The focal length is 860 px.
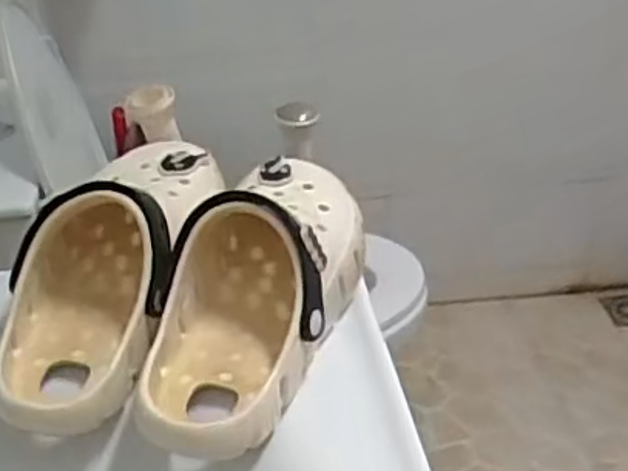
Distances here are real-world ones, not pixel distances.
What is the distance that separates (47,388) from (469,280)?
1.49m

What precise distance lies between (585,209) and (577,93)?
0.32 metres

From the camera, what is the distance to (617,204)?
190.9cm

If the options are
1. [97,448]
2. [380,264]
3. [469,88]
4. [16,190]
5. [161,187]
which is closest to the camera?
[97,448]

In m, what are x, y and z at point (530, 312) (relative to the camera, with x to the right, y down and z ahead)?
(0.477, 0.176, 1.964)

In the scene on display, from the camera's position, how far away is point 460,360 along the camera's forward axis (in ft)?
6.03

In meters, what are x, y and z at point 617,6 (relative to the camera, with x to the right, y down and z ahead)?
(0.510, -0.382, 1.551)

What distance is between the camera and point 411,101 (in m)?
1.50

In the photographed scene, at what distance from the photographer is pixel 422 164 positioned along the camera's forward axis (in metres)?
1.69

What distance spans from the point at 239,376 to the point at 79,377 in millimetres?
107

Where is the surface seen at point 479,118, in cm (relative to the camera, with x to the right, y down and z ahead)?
(29.5, -20.8, 162.2)

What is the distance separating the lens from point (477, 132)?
5.417 feet

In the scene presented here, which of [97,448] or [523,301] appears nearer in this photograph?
[97,448]

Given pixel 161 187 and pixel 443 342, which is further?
pixel 443 342

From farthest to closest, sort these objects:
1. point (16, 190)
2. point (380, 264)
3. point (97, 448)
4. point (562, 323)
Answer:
point (562, 323), point (380, 264), point (16, 190), point (97, 448)

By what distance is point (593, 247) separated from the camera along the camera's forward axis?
1.96 metres

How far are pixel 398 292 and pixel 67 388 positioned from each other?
79.2 cm

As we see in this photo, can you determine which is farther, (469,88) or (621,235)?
(621,235)

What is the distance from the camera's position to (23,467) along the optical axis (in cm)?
51.9

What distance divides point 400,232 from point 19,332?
52.44 inches

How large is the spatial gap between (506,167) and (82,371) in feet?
4.38

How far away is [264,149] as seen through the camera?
6.253 ft

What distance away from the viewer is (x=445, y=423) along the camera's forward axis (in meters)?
1.67
